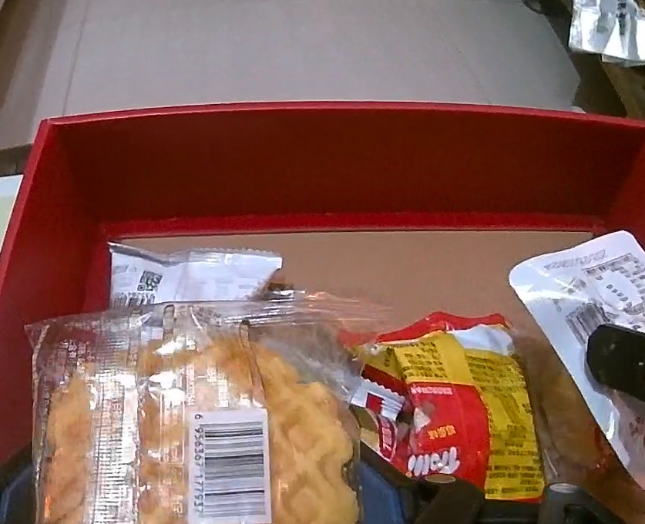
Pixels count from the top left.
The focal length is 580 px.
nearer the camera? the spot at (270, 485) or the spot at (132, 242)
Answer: spot at (270, 485)
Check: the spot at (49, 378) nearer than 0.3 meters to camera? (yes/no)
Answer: Yes.
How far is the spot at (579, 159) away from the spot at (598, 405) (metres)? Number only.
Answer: 0.136
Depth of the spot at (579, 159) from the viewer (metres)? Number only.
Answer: 0.259
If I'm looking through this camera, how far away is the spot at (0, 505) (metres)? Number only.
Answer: 0.089
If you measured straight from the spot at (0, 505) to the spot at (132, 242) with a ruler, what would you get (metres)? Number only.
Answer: 0.185
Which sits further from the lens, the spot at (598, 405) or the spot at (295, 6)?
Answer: spot at (295, 6)
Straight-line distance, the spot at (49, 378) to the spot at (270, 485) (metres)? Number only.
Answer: 0.056
